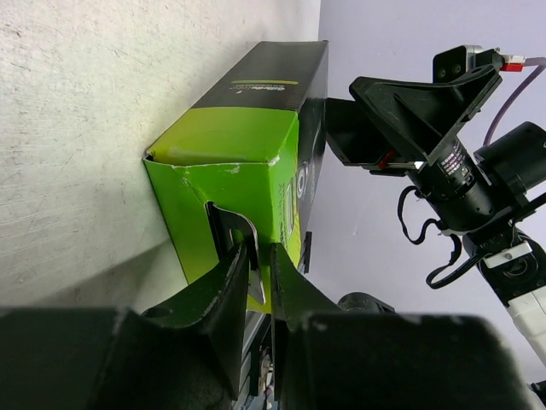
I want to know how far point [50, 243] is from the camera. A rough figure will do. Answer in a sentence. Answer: Measured from the camera, point [50, 243] is 9 cm away.
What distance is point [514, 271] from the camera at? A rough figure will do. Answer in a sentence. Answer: The z-distance from the camera to point [514, 271] is 32 cm.
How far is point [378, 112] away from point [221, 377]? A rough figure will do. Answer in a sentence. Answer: Point [221, 377] lies at a distance from point [378, 112] of about 23 cm.
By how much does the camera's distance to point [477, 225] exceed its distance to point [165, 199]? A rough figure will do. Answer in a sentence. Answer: The extra depth of point [477, 225] over point [165, 199] is 18 cm.
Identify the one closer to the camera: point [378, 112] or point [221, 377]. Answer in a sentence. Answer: Comparing how far point [378, 112] and point [221, 377] are from the camera, the nearer is point [221, 377].
